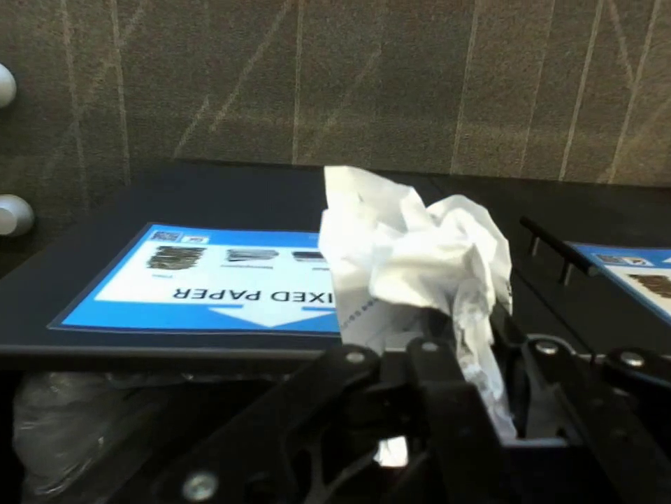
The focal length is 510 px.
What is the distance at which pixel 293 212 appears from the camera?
2.138 feet

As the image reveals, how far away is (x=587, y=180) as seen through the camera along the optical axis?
1028mm

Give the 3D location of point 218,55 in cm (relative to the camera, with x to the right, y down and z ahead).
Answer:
(-20.4, -34.4, 91.5)

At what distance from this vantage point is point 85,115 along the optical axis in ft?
3.087

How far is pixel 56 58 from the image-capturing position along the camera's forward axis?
906mm

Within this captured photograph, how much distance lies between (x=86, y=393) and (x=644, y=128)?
1.063 meters

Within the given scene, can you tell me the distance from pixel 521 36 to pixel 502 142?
193 millimetres

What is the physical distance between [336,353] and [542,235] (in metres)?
0.461

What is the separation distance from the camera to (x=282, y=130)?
3.170 ft

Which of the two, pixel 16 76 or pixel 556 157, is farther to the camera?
pixel 556 157

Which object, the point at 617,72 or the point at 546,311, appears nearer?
the point at 546,311

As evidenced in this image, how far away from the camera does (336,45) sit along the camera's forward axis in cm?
91.6

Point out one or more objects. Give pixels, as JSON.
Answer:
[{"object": "held tissue", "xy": [411, 246]}]

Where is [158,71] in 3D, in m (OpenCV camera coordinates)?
(-0.309, -0.317, 0.920)

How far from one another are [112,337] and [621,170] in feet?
3.359

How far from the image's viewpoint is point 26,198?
0.989 m

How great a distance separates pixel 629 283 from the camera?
49.6cm

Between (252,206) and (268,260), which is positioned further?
(252,206)
